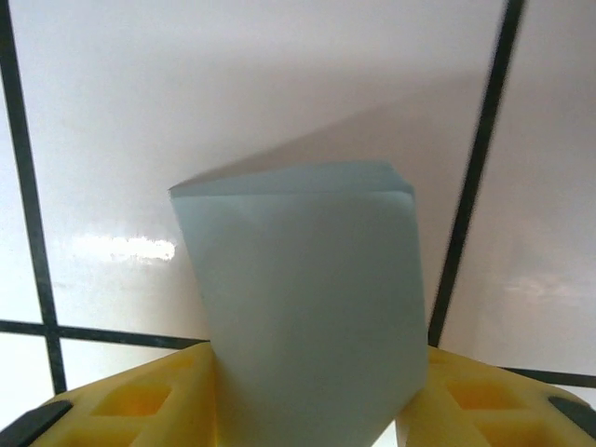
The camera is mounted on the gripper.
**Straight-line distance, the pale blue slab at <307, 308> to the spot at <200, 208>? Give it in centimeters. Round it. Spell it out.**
Three centimetres.

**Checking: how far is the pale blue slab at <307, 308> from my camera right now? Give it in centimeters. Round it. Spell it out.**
Seven centimetres.

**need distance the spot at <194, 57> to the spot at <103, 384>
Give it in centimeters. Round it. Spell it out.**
Seven centimetres.

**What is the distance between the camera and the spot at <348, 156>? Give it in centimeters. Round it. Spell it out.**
Eight centimetres.

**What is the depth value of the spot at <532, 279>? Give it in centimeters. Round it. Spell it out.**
Nine centimetres.

